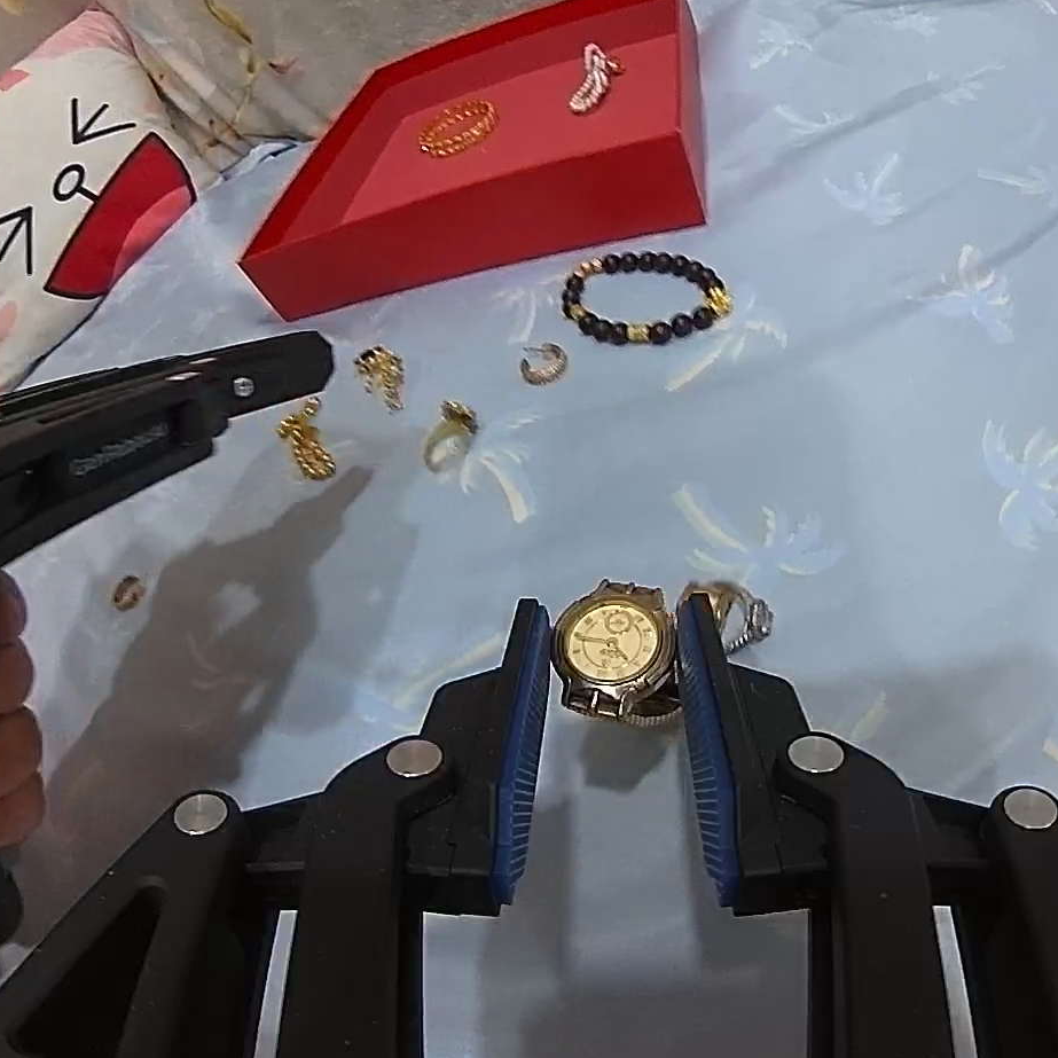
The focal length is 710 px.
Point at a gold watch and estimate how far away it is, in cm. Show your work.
Pixel: (613, 641)
Edge pixels: (610, 581), (617, 720)
Size in pixels = sqrt((617 - 610)^2 + (720 - 581)^2) = 139 px
Real size: about 2.6 cm
Depth = focal length * real size / size in pixels = 710 * 2.6 / 139 = 13.3 cm
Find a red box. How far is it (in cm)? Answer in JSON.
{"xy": [378, 217], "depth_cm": 30.5}
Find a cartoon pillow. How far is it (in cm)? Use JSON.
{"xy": [72, 171], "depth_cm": 49.6}
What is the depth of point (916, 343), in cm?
21.6
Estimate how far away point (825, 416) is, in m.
0.207
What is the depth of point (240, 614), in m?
0.220
